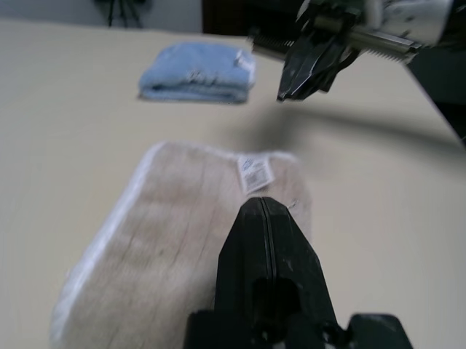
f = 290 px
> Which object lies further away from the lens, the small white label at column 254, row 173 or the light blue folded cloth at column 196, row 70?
light blue folded cloth
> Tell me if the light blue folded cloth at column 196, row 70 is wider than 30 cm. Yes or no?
no
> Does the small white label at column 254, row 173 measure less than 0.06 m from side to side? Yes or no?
yes
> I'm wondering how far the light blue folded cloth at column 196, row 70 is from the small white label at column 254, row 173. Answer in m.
0.230
